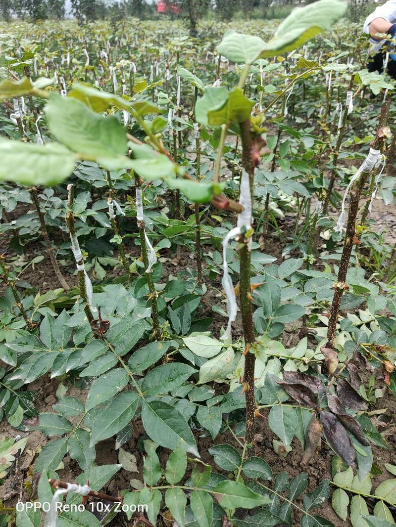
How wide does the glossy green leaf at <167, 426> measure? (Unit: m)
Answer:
0.043 metres
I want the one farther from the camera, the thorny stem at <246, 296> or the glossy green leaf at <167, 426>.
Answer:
The glossy green leaf
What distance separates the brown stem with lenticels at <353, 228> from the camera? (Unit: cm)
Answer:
54.7 centimetres
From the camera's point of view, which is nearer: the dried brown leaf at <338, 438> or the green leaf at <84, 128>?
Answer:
The green leaf
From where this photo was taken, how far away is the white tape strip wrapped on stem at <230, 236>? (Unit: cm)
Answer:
38.5 centimetres
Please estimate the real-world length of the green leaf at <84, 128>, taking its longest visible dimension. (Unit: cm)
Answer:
6.2 centimetres
